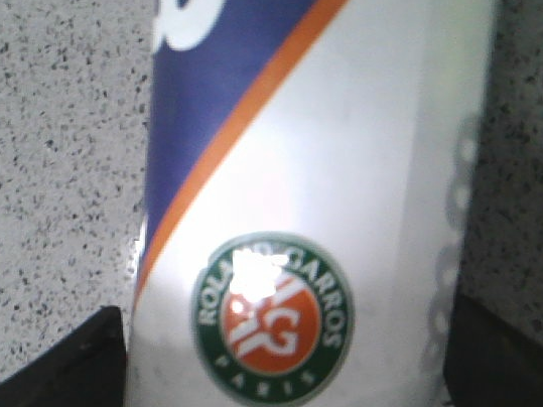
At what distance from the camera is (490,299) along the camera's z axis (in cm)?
13.5

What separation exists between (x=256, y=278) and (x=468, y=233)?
8.2cm

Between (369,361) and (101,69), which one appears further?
(101,69)

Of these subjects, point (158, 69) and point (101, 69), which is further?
point (101, 69)

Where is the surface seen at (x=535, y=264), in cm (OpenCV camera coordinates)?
(7.1, 1.6, 13.2)

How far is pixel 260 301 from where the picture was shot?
7.6 cm

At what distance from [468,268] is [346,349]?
0.233 ft

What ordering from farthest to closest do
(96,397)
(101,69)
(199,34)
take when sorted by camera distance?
(101,69) → (96,397) → (199,34)

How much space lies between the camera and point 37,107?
0.155 m

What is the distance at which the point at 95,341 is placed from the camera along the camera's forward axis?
0.325ft

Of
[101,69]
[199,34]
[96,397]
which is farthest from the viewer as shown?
[101,69]

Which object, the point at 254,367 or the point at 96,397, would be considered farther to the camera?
the point at 96,397

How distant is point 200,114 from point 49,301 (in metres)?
0.115

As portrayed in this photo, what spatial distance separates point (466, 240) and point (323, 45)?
8.6 cm

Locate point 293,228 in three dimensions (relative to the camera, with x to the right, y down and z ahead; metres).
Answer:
(0.003, 0.004, 0.074)

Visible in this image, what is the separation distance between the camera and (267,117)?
7.2cm

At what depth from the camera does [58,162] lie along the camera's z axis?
0.155 metres

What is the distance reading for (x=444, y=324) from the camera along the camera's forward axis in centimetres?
8.8

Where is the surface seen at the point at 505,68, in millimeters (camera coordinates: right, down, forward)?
(61, -35, 129)

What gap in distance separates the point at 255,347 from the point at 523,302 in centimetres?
9.0

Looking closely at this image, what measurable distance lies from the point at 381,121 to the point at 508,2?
0.081 meters

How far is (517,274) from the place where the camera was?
0.133 meters

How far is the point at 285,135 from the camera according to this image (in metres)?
0.072
